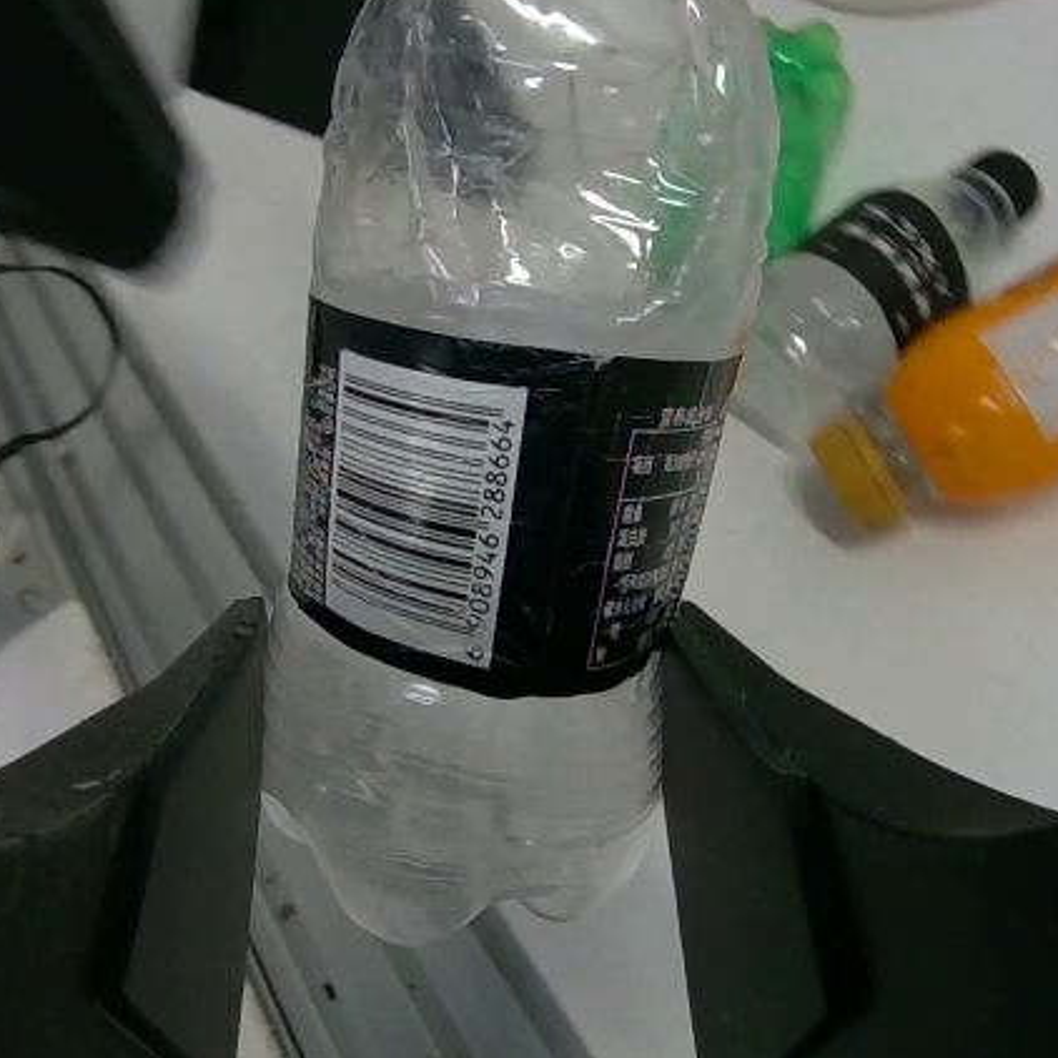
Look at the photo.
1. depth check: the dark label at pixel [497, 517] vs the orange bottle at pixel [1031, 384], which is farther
the orange bottle
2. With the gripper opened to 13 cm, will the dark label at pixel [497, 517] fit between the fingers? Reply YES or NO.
YES
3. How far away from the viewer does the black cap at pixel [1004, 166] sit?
roughly 36.6 cm
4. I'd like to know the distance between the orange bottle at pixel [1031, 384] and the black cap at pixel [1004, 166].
roughly 12.4 cm
